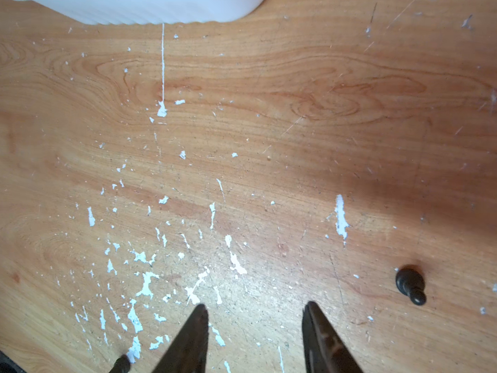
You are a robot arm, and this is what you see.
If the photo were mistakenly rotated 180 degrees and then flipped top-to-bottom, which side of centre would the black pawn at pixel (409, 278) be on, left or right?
left
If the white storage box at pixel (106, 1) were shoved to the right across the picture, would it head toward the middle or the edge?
the middle
